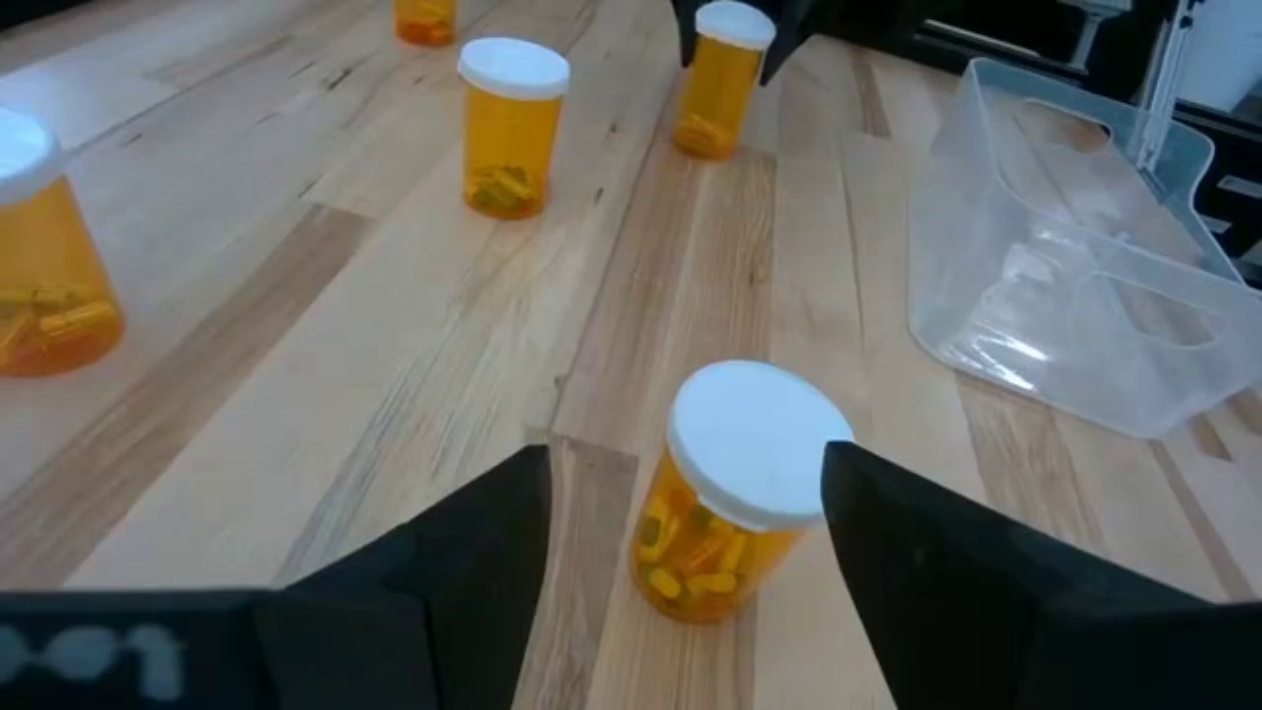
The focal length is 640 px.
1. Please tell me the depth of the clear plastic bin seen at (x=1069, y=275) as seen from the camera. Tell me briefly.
Around 24.3 cm.
